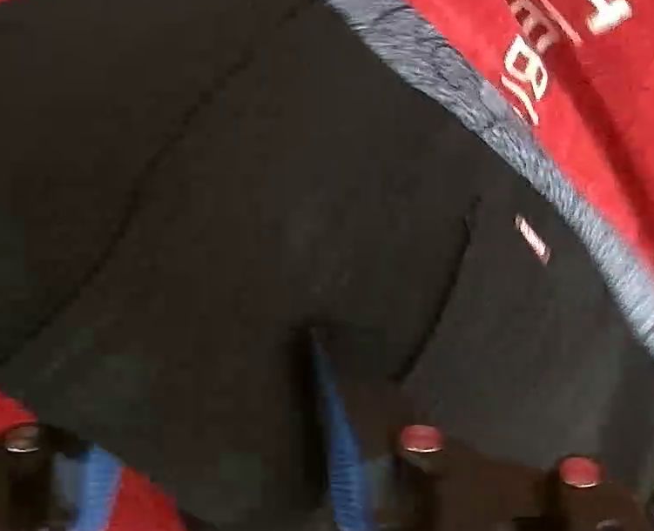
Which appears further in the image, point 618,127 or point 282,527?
point 618,127

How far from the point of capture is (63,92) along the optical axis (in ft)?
0.32

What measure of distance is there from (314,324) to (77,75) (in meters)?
0.08

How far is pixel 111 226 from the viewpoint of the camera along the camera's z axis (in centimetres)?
10.0

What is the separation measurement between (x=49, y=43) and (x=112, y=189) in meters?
0.04

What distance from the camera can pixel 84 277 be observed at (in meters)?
0.09

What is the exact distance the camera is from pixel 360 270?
140mm

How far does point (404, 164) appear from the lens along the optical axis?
0.16 meters

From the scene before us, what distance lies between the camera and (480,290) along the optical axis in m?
0.17

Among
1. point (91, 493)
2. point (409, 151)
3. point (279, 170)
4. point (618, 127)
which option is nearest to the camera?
point (91, 493)

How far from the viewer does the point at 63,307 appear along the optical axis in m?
0.09

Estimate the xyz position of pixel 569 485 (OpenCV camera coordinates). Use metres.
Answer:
(0.040, 0.035, 0.075)

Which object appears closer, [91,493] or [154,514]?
[91,493]

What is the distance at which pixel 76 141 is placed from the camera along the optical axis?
9.8cm

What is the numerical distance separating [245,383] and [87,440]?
0.116ft

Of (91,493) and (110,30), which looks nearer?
(91,493)

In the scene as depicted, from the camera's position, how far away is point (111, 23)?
0.355 ft

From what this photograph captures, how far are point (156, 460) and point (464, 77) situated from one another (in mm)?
158

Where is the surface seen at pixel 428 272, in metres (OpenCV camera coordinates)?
(0.030, 0.002, 0.155)

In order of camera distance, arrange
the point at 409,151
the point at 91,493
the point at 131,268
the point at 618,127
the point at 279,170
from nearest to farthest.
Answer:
the point at 91,493, the point at 131,268, the point at 279,170, the point at 409,151, the point at 618,127

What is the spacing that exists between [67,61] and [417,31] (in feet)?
0.39

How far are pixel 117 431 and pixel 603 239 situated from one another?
214 mm

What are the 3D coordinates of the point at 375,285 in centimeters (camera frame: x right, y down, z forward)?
(1.3, 0.5, 14.2)
